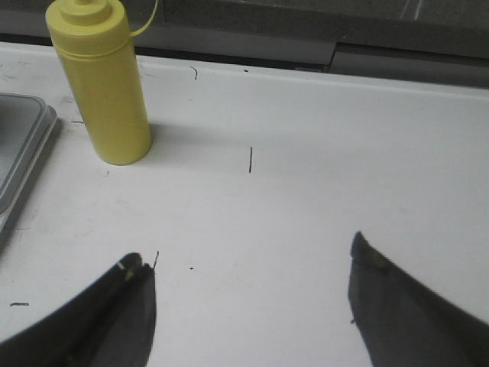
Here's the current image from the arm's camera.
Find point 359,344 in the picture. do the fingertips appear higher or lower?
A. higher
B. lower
A
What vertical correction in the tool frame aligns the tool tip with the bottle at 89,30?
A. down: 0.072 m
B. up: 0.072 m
B
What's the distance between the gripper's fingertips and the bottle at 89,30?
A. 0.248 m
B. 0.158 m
A
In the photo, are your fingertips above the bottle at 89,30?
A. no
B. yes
A
